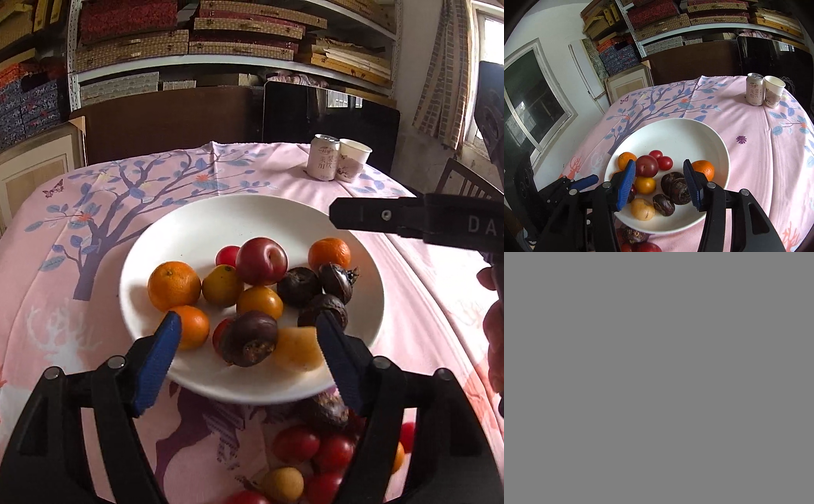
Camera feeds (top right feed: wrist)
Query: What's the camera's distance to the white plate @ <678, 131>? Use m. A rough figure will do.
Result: Its depth is about 0.29 metres.
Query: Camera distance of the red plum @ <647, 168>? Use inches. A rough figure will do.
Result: The depth is 7 inches.
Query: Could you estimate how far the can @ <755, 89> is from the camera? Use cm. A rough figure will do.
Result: It's roughly 24 centimetres from the lens.
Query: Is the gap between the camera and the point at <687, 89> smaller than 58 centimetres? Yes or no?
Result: yes
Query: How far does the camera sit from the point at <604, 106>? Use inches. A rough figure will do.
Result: Approximately 57 inches.
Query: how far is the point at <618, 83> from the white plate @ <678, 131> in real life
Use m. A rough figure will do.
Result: roughly 1.27 metres
